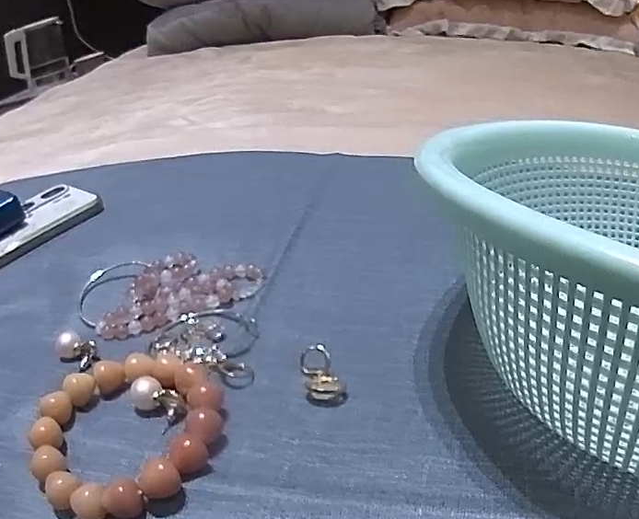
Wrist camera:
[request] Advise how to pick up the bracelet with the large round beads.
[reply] Grip one bead gently and lift slowly.
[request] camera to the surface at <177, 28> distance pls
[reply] That's 54.0in.
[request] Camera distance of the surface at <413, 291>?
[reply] It's 9.8in away.
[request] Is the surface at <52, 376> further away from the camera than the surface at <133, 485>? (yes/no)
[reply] yes
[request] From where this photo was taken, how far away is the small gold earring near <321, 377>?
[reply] Close to 7.8in.
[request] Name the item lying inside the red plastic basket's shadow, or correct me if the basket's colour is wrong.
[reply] The basket is mint green, not red.
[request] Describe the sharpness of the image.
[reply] Somewhat soft and grainy.
